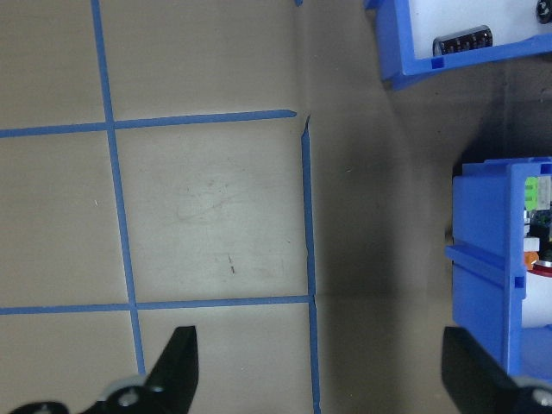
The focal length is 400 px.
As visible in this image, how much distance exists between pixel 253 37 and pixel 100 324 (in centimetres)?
42.8

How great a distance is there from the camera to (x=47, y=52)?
489 millimetres

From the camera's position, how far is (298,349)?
539mm

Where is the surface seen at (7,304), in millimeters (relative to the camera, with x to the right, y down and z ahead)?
(-376, 135, 549)

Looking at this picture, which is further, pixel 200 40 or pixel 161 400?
pixel 200 40

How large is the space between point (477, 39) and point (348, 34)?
0.456ft

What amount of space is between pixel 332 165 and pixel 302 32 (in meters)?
0.161

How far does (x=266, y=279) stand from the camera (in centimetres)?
52.4

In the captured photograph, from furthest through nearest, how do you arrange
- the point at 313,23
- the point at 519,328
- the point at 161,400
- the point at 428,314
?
the point at 428,314 → the point at 313,23 → the point at 519,328 → the point at 161,400

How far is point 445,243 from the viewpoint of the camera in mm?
505

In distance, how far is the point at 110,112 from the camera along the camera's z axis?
0.498 m

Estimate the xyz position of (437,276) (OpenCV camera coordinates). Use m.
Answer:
(0.203, 0.089, 0.513)

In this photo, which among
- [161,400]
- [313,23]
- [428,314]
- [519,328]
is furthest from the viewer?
[428,314]

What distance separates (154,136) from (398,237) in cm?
33.2

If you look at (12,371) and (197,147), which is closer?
(197,147)

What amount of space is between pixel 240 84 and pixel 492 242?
0.328 metres

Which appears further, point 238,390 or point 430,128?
point 238,390

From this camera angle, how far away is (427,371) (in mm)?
536

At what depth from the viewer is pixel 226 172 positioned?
0.503 metres

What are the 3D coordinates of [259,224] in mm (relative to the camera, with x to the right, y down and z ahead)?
(-26, 22, 513)

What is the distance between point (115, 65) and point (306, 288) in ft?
1.210

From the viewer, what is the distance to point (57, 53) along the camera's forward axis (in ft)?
1.602

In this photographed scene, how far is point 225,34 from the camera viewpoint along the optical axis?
0.475 meters
